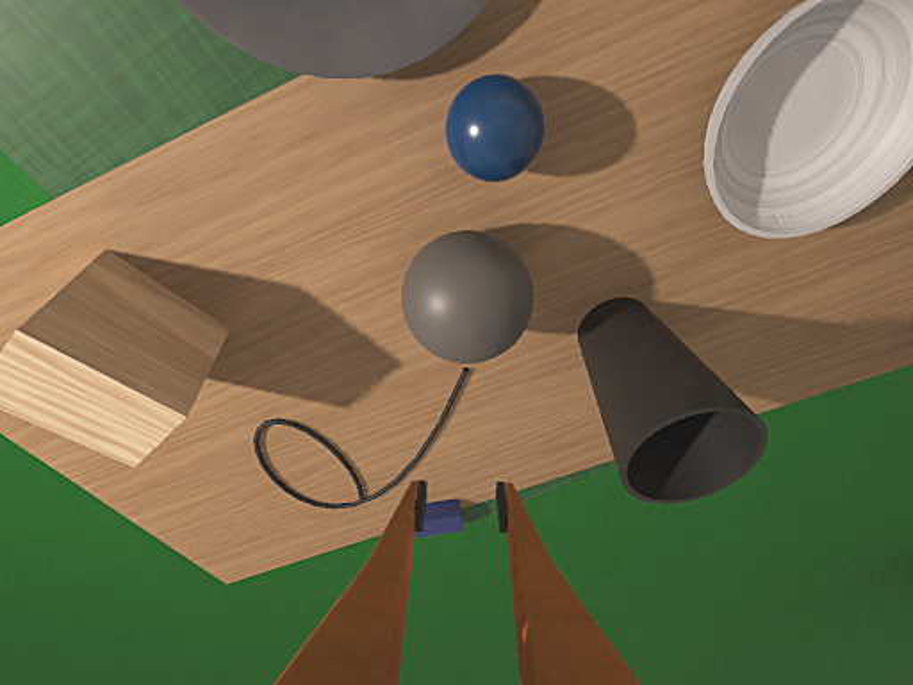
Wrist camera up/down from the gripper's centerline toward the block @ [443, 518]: Down
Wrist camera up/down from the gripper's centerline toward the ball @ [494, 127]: Up
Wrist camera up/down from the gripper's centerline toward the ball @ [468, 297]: Up
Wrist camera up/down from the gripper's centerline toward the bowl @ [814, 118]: Up
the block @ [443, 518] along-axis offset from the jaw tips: 0.193 metres
